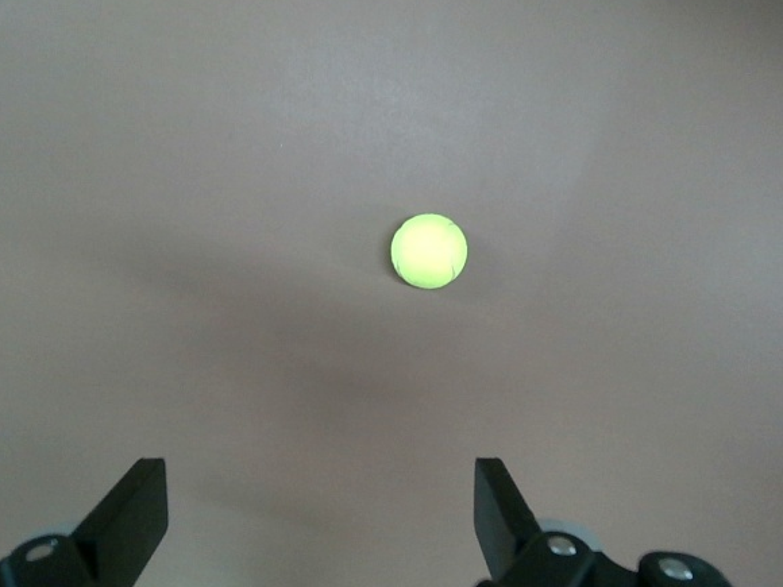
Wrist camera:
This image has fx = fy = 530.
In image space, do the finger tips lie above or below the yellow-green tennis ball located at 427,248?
The finger tips appear below the yellow-green tennis ball located at 427,248 in the image.
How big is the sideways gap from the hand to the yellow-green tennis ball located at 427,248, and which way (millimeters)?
Roughly 71 mm right.
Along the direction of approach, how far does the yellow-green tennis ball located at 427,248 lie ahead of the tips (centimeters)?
Roughly 28.4 cm ahead of the tips.
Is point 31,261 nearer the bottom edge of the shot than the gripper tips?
No.
